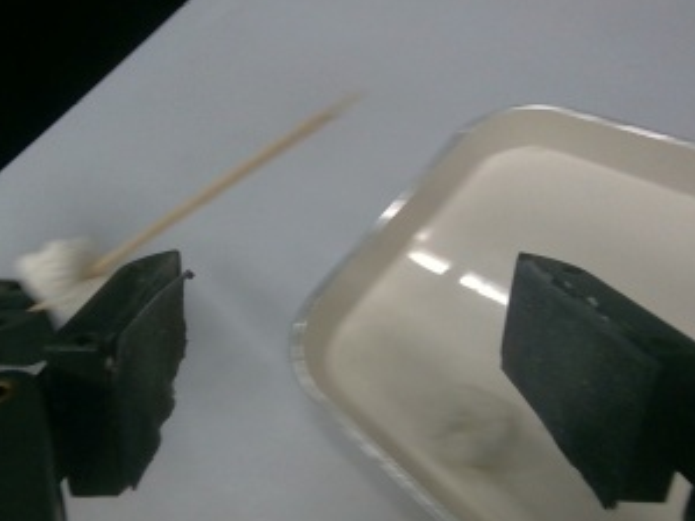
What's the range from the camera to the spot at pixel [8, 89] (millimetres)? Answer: 485
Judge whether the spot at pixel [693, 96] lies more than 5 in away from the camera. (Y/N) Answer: Y
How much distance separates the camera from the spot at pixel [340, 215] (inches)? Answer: 9.6
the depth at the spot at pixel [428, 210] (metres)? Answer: 0.220
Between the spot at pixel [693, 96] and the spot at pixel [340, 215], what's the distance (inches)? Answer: 6.0
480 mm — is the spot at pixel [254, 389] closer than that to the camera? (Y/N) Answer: Y
